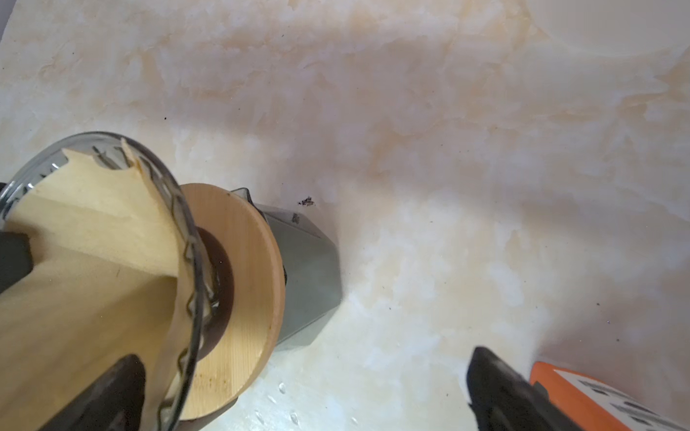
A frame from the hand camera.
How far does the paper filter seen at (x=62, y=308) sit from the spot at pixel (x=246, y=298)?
7.5 cm
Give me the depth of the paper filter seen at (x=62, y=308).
12.6 cm
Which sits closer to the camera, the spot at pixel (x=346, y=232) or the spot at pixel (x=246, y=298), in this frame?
the spot at pixel (x=246, y=298)
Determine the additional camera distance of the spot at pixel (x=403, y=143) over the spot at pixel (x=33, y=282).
12.6 cm
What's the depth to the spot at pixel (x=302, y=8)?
28.4 cm
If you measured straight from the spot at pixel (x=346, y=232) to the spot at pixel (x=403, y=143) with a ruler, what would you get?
7.4 cm
